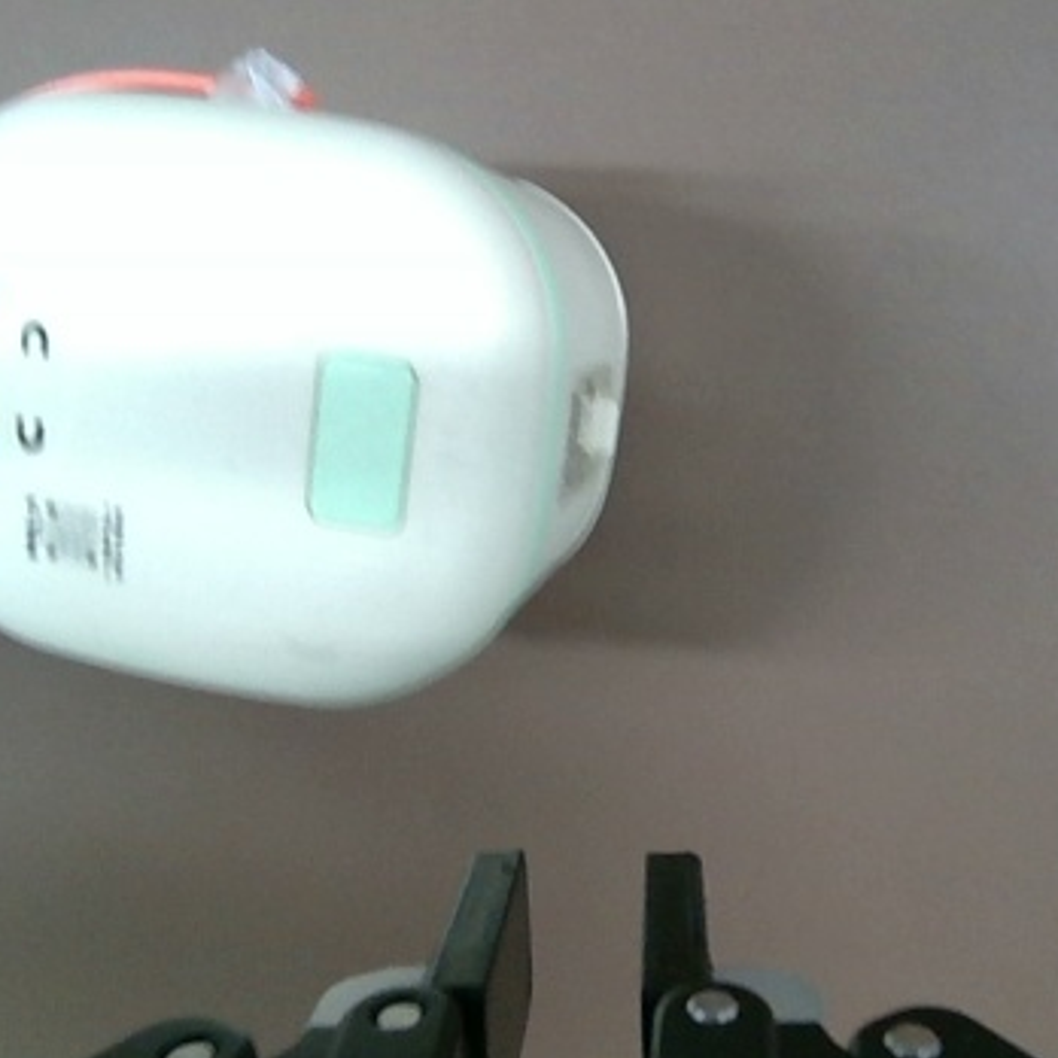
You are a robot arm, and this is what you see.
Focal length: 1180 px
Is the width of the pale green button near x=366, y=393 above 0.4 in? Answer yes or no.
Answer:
Yes.
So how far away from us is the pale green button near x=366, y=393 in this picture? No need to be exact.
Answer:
Around 30 cm.
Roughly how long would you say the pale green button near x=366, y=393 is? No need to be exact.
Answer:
Around 5 cm.
